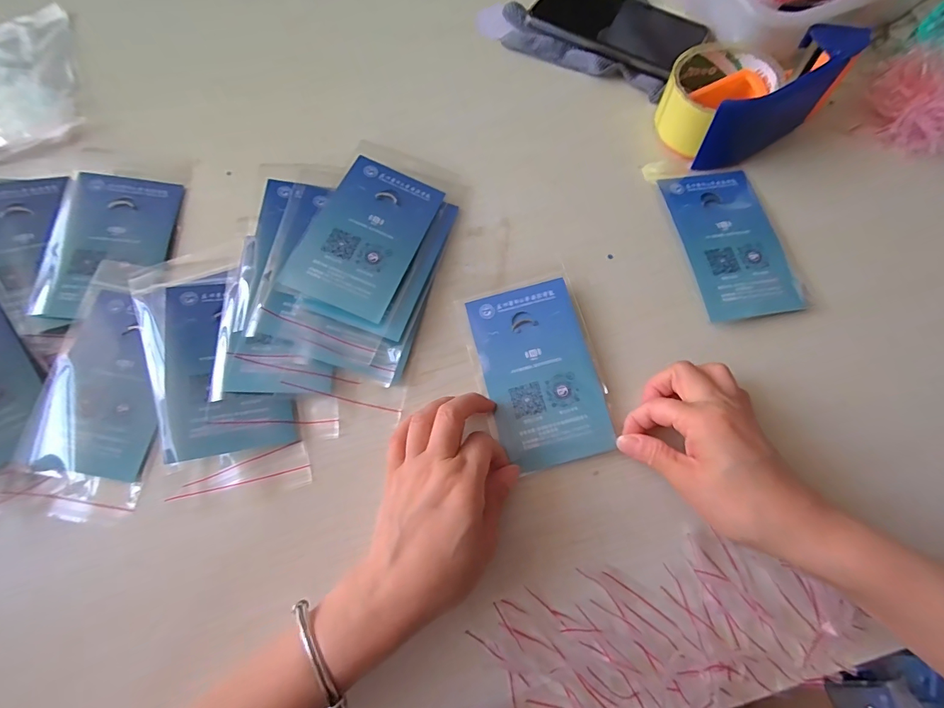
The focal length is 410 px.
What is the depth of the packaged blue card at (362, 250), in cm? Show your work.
Opposite edges: (396, 170), (327, 304)
True span ≈ 12.1 cm
Span in pixels = √((396 - 327)² + (304 - 170)²) = 151 px
Depth = focal length × true span / span in pixels = 410 × 12.1 / 151 = 32.9 cm
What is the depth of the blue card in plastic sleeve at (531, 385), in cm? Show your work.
Opposite edges: (517, 287), (566, 462)
True span ≈ 13.8 cm
Span in pixels = √((566 - 517)² + (462 - 287)²) = 182 px
Depth = focal length × true span / span in pixels = 410 × 13.8 / 182 = 31.1 cm
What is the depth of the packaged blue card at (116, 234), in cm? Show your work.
Opposite edges: (114, 175), (71, 320)
True span ≈ 12.7 cm
Span in pixels = √((114 - 71)² + (320 - 175)²) = 151 px
Depth = focal length × true span / span in pixels = 410 × 12.7 / 151 = 34.5 cm
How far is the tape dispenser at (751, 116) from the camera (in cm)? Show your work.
Opposite edges: (667, 80), (868, 45)
True span ≈ 17.3 cm
Span in pixels = √((868 - 667)² + (80 - 45)²) = 204 px
Depth = focal length × true span / span in pixels = 410 × 17.3 / 204 = 34.8 cm
